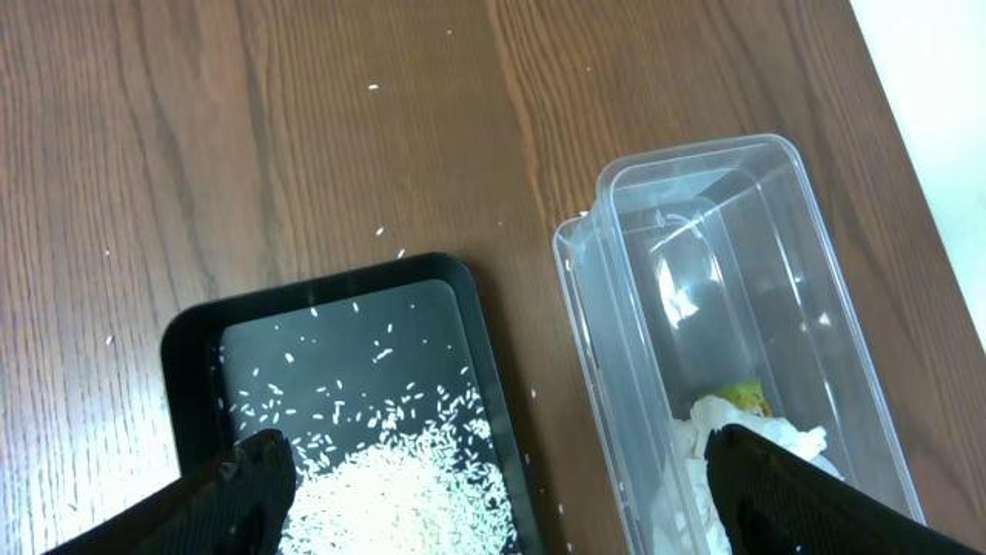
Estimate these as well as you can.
[request] In the left-right direction, how far is the black tray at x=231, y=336 from the fingers? (in cm) Digits only. Use signs: + is right.
[reply] -17.2
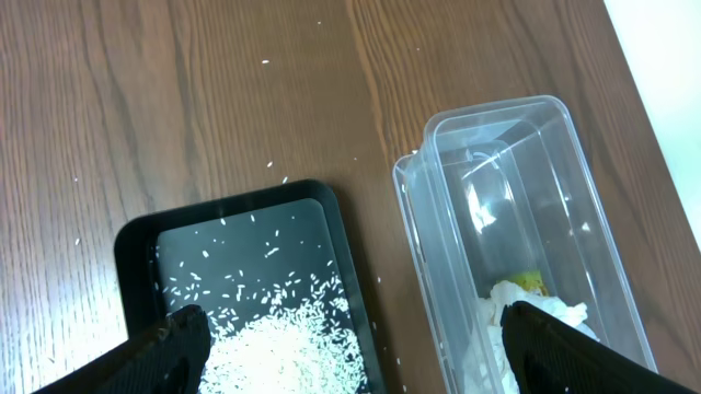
[request] In the left-right direction, how far is the black tray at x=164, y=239 from the fingers? (in cm) Digits only. Count right as positive.
[reply] -17.2
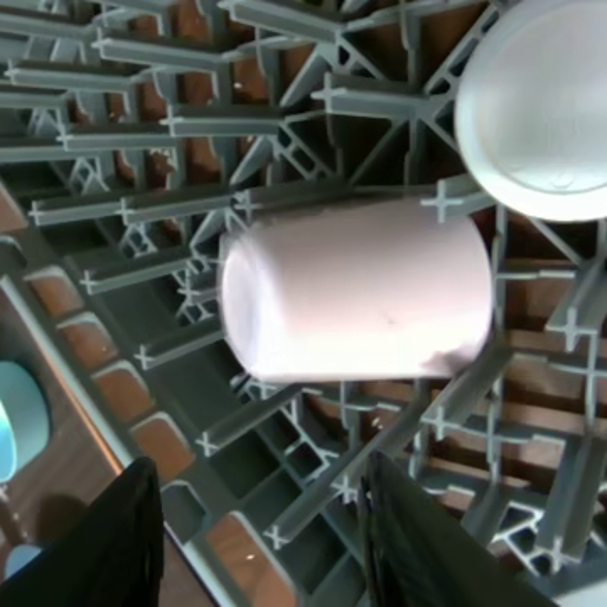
[request] In the left-right direction, how far is the white cup at x=354, y=285 from the fingers? (in cm) Digits only. Count right as positive.
[reply] 3.5
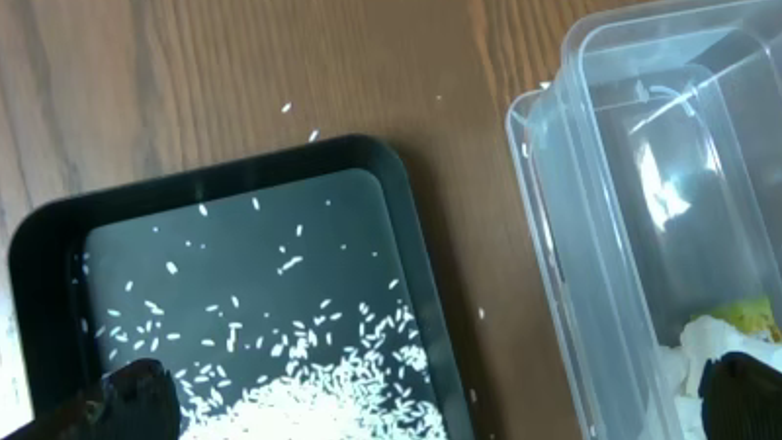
[request] In the left-right direction, how far is the black tray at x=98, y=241 from the fingers? (in cm) Digits only. Positive means right.
[reply] -17.2
